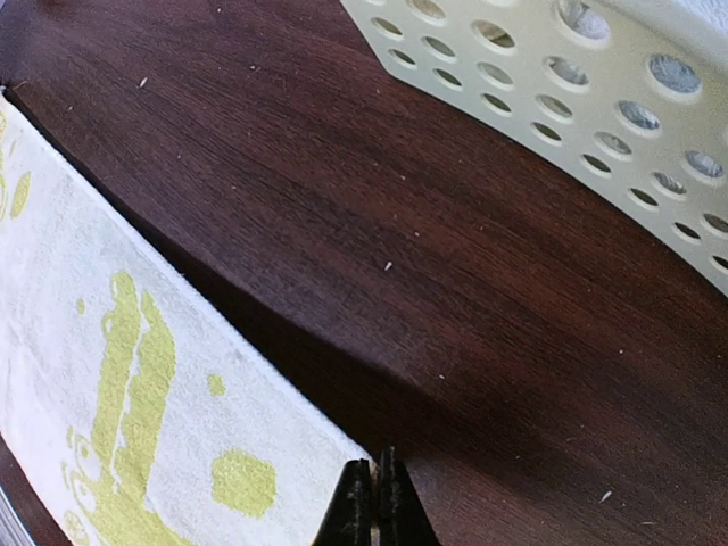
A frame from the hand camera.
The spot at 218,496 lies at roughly 0.129 meters from the camera.
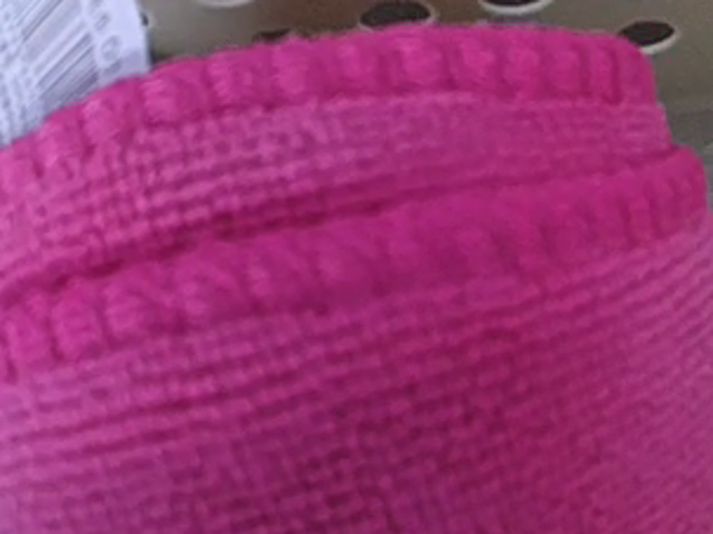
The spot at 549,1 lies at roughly 0.093 meters from the camera.
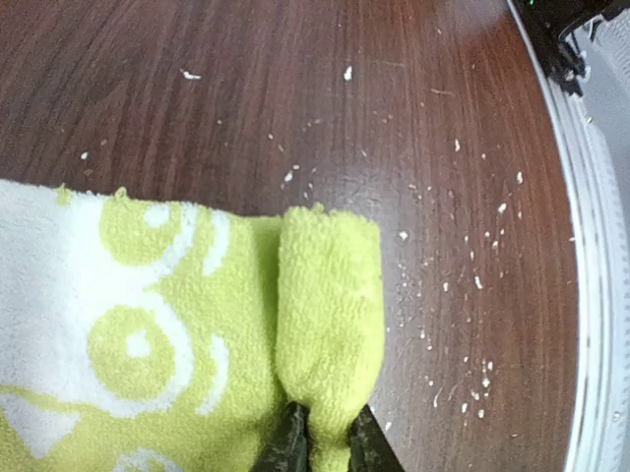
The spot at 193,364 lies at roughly 0.080 meters from the camera.
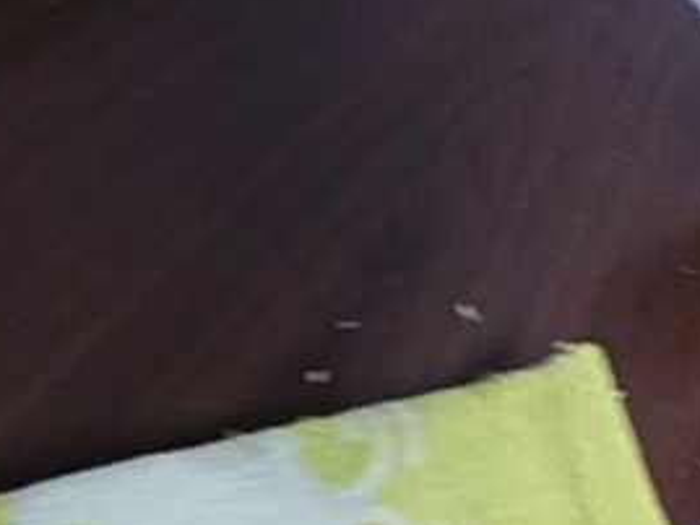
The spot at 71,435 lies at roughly 0.194 meters from the camera.
